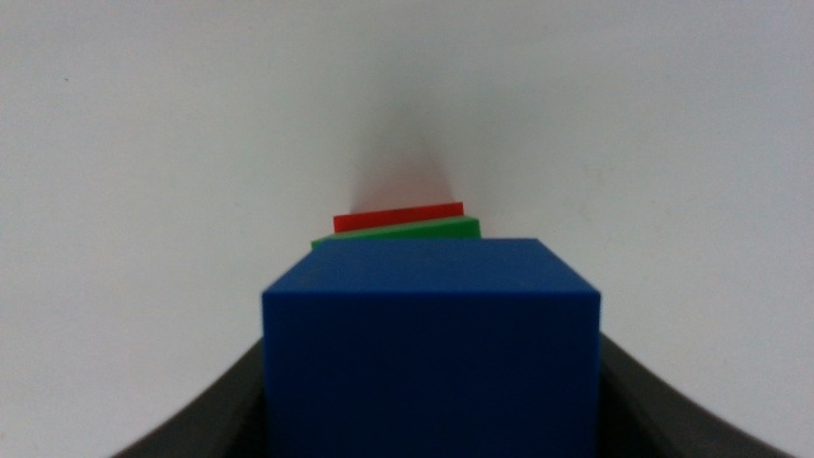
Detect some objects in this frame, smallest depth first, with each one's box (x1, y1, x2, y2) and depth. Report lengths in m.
green block: [312, 216, 481, 248]; 0.232 m
red block: [333, 202, 464, 233]; 0.256 m

